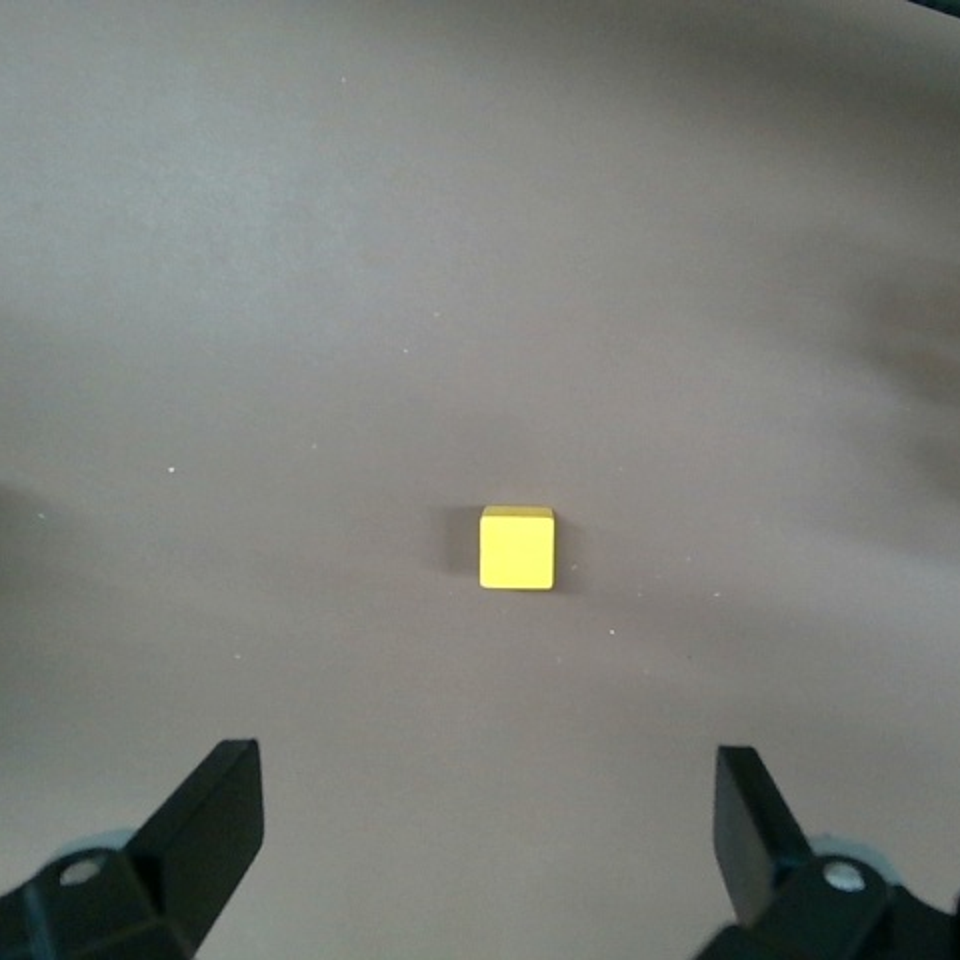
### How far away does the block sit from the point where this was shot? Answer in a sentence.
That's 52.4 centimetres.

